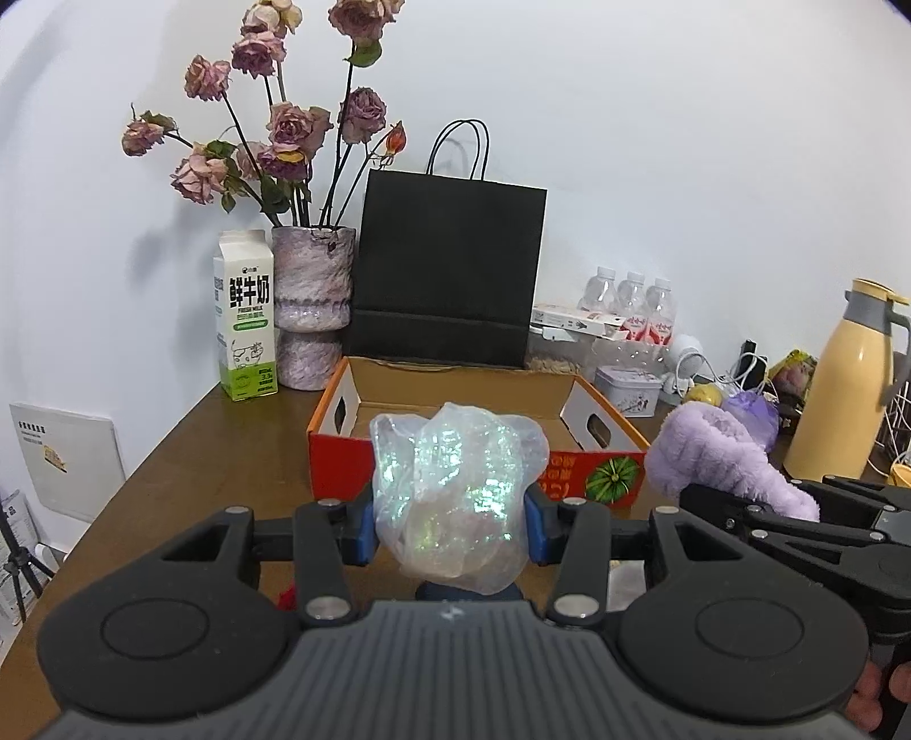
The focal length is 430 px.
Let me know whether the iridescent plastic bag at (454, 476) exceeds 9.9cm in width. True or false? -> False
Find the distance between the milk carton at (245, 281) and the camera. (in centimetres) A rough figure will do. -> Along the camera's viewing axis, the milk carton at (245, 281) is 50cm out.
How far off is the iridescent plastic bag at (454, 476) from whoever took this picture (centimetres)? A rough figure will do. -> The z-distance from the camera to the iridescent plastic bag at (454, 476) is 11cm.
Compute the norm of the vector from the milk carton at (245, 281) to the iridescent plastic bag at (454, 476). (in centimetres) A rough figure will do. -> The milk carton at (245, 281) and the iridescent plastic bag at (454, 476) are 49cm apart.
